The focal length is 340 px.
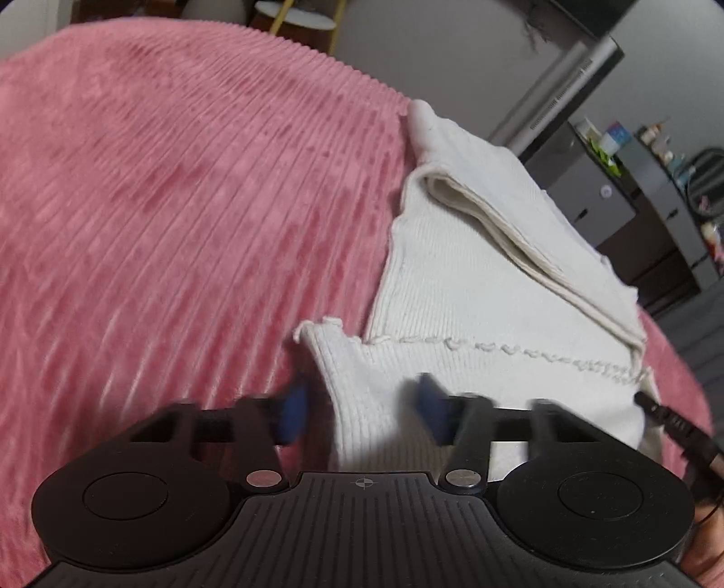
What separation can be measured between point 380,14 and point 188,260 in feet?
5.58

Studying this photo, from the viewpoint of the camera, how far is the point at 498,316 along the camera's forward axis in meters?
0.23

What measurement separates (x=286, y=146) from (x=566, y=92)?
4.495 ft

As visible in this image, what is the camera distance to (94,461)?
5.3 cm

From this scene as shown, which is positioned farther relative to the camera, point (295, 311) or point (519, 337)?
point (519, 337)

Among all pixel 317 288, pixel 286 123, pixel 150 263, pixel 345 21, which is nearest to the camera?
pixel 150 263

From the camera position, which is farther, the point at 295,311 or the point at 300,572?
the point at 295,311

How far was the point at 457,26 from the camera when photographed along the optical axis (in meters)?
1.16

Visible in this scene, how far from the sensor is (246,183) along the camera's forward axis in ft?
0.67

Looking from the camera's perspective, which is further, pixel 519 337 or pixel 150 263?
pixel 519 337

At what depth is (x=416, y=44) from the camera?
128.6cm

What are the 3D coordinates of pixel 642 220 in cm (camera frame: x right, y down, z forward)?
(158.5, -44.0, 141.6)

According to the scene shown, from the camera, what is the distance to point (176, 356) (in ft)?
0.46

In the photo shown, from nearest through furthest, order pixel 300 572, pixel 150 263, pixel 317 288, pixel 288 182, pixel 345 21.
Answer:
pixel 300 572 → pixel 150 263 → pixel 317 288 → pixel 288 182 → pixel 345 21

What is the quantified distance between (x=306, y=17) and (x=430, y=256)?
1517 mm

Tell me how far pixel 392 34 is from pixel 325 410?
1742 mm

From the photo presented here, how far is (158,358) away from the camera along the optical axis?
0.13 metres

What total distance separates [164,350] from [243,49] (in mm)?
336

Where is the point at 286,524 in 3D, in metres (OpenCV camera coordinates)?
(-0.014, 0.039, 0.049)

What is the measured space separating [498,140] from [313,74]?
4.893 feet

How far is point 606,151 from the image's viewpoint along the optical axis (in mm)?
1195

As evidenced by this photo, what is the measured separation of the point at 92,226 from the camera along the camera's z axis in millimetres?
142

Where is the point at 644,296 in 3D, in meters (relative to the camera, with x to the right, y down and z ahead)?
(1.769, -0.011, 1.613)
